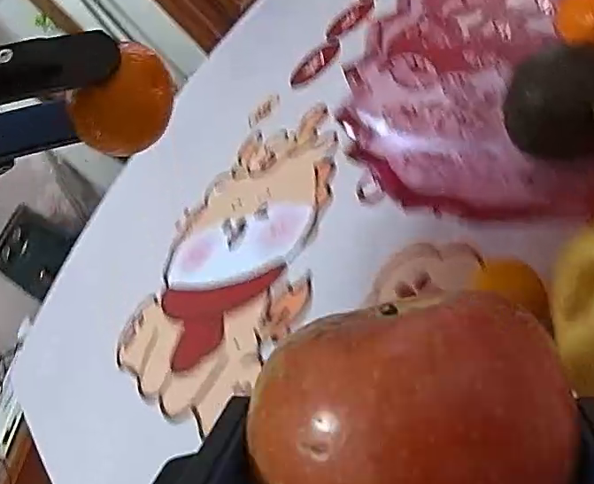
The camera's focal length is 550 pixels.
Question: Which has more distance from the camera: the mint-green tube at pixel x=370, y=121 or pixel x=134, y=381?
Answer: Mint-green tube not visible.

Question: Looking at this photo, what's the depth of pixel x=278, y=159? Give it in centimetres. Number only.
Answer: 45.5

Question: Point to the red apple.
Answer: x=412, y=450

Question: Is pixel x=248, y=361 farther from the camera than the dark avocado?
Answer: Yes.

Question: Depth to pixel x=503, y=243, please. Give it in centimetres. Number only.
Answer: 26.0

